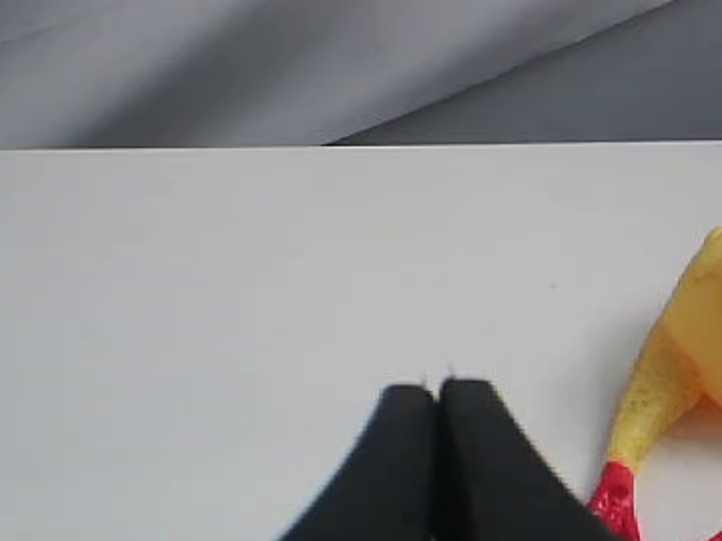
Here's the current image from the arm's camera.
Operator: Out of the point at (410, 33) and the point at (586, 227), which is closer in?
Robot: the point at (586, 227)
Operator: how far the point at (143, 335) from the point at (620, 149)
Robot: around 13.2 inches
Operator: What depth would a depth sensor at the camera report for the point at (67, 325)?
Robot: around 18.8 inches
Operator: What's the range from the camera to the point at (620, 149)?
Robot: around 24.9 inches
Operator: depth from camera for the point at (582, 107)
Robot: around 33.9 inches
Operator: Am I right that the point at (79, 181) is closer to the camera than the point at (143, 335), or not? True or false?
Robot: false
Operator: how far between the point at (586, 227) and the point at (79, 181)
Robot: around 12.0 inches
